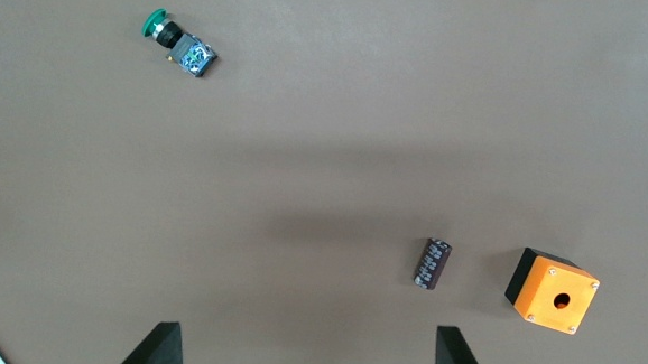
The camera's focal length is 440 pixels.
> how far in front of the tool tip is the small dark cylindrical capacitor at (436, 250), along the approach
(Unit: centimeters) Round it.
Estimated 38 cm.
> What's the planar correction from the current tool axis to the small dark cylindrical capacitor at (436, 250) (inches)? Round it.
Shift 5 in right and 3 in down.
